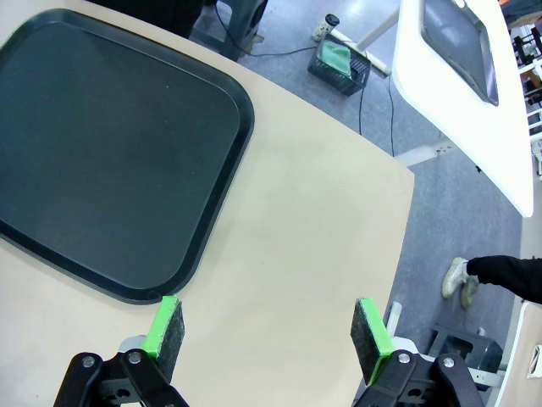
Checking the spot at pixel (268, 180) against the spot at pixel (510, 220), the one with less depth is the spot at pixel (268, 180).
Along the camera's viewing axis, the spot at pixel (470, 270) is 1.50 metres out.
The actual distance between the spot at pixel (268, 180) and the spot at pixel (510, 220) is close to 2.80 metres.
